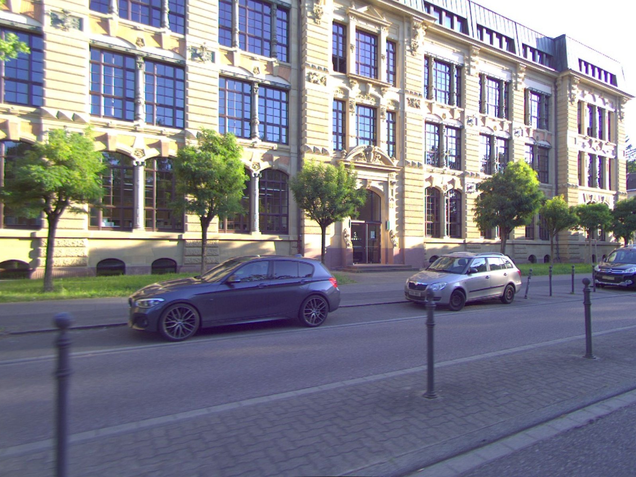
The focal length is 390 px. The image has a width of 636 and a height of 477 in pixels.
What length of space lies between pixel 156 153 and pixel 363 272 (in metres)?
11.6

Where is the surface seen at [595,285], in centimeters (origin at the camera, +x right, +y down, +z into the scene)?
(1152, 186, 1555)

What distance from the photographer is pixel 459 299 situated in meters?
10.5

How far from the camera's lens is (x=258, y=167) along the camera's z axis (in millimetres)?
21796

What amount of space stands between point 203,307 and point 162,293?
734 mm

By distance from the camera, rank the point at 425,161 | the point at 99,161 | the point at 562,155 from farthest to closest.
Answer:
1. the point at 562,155
2. the point at 425,161
3. the point at 99,161

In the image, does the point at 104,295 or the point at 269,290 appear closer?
the point at 269,290

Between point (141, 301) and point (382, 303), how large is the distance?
6295 millimetres

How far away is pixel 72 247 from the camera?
1740 cm

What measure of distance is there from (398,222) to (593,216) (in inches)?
566

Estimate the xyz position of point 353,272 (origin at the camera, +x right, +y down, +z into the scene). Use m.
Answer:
(1.82, 1.63, 19.36)

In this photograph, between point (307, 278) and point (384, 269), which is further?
point (384, 269)

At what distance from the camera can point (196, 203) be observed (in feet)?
46.3

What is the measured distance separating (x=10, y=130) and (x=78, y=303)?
10.8 m

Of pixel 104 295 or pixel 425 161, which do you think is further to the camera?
pixel 425 161

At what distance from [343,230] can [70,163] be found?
14.2 meters

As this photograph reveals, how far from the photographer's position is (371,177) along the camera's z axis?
24594 millimetres

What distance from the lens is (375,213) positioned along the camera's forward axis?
2869 cm

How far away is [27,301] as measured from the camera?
1058 centimetres

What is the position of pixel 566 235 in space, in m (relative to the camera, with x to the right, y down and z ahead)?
(22.06, -0.26, 33.48)

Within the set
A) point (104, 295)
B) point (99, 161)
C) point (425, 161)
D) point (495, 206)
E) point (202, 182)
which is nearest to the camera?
point (104, 295)

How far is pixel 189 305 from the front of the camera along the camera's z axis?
7.20 m

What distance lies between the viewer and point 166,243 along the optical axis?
19257mm
